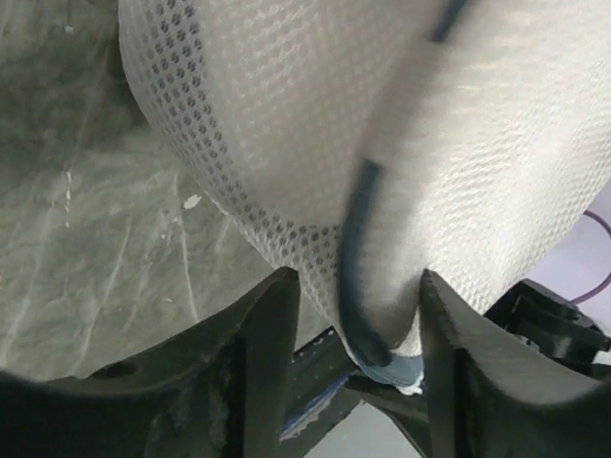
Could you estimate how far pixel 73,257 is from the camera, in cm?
19.3 centimeters

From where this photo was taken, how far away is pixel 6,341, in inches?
7.4 inches

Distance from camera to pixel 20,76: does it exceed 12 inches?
no

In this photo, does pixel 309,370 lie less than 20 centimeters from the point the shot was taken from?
no

